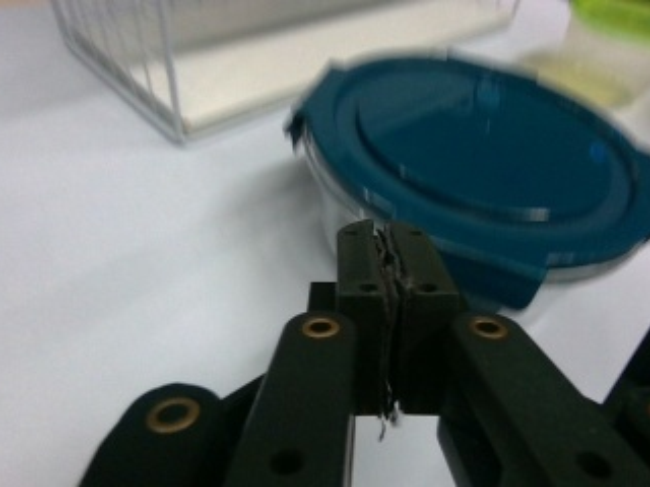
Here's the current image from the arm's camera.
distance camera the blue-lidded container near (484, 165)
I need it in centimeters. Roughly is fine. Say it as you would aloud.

seventeen centimetres

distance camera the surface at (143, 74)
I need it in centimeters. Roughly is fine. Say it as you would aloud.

twenty-nine centimetres

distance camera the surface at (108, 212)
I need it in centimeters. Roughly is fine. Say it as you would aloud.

twenty-two centimetres

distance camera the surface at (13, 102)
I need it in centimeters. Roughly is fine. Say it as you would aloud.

twenty-eight centimetres

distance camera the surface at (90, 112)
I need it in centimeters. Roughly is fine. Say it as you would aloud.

twenty-eight centimetres

